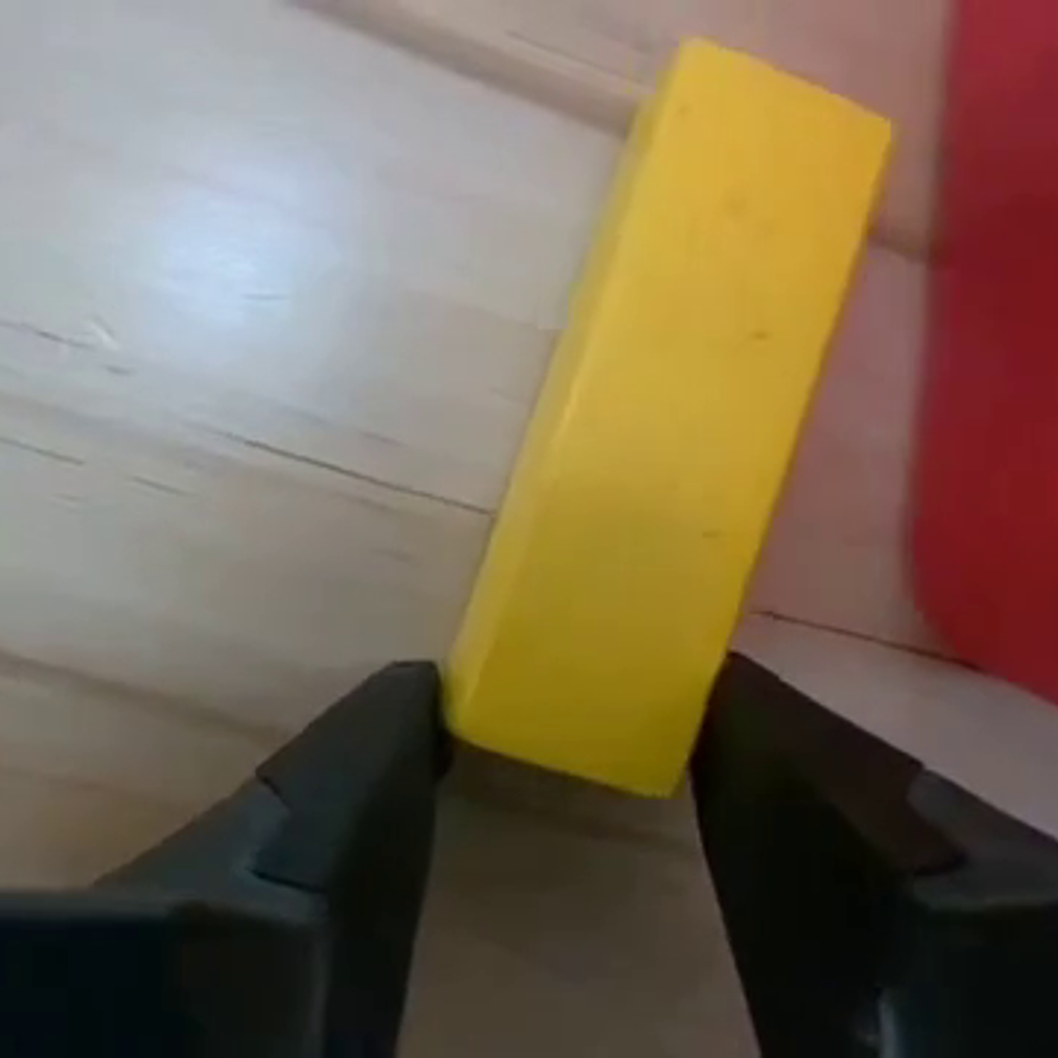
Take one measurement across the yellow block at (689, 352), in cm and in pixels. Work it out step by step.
Real span ≈ 6.6 cm
Edges: (549, 768), (784, 75)
Span in pixels = √((784 - 549)² + (768 - 75)²) = 732 px
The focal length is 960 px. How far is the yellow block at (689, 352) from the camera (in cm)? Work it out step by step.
Distance = focal length × real span / span in pixels = 960 × 6.6 / 732 = 8.7 cm
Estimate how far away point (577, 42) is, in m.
0.100
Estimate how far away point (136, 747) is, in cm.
9.4
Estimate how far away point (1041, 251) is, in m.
0.087
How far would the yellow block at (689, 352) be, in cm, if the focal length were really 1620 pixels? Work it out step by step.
Distance = focal length × real span / span in pixels = 1620 × 6.6 / 732 = 14.6 cm
